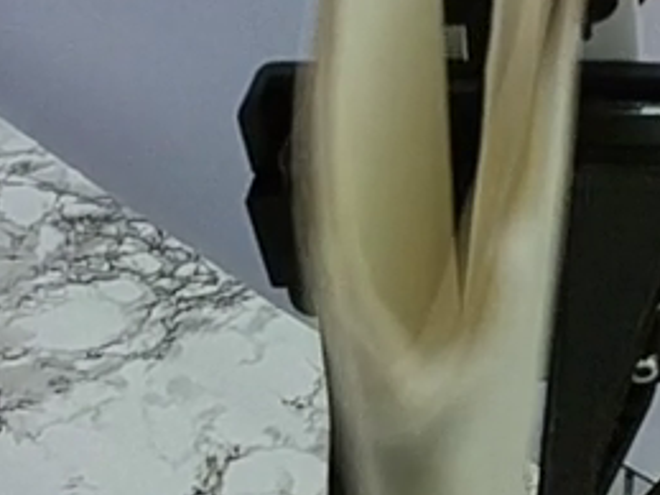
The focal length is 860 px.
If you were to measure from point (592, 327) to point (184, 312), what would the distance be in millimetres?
479

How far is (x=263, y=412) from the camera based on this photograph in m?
0.531

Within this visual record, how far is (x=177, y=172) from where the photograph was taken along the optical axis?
71.2 cm

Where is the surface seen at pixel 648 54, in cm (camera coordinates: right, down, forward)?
(22.1, -13.4, 56.0)

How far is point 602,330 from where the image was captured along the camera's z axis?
0.122m

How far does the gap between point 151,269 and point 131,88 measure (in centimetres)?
18.5

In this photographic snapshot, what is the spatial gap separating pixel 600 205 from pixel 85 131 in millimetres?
667

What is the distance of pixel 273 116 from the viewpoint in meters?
0.168

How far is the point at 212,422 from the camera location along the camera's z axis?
50.1 centimetres

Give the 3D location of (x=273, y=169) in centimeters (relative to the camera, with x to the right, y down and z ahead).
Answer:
(-1.1, -1.5, 17.0)

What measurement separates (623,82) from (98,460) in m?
0.367

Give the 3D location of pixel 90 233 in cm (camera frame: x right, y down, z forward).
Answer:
(-17.2, -0.9, 60.5)

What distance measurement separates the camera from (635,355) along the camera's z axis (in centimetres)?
12.1

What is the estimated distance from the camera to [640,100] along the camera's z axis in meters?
0.147

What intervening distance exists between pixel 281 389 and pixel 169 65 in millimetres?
290

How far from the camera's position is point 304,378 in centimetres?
57.9

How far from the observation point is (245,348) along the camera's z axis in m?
0.577
